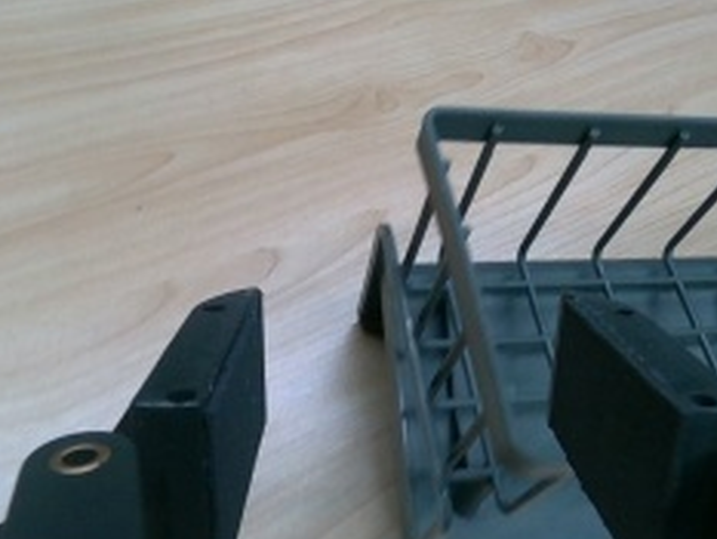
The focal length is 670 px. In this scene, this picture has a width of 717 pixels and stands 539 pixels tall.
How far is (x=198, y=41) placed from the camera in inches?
12.95

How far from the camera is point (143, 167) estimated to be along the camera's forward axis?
278mm

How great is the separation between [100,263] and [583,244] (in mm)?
200

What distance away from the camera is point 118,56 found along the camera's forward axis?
313 millimetres

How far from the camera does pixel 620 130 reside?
0.180 meters

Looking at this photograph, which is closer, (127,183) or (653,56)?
(127,183)

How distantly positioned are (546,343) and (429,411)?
0.212 feet

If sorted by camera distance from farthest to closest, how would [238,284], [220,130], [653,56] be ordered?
[653,56] → [220,130] → [238,284]

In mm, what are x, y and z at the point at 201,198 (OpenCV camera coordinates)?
(-64, -29, 274)

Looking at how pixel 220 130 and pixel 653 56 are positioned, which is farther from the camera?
pixel 653 56

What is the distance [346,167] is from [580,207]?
4.23 inches

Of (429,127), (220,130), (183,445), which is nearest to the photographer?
(183,445)

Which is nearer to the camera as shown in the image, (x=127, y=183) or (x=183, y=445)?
(x=183, y=445)

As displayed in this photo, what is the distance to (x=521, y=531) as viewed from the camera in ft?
0.676

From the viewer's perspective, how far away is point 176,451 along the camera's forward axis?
0.240ft

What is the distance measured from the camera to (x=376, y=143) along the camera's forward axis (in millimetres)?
309

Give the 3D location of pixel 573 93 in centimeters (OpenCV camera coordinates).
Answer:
(11.1, -9.0, 35.2)

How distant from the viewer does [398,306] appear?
213mm

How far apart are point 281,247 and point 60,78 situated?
0.434 ft

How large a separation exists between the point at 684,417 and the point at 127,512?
0.185 feet

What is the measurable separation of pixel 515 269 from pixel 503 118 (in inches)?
3.74

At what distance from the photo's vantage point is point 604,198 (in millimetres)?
312

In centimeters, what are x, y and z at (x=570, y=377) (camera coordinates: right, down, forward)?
(3.0, 1.5, 9.6)
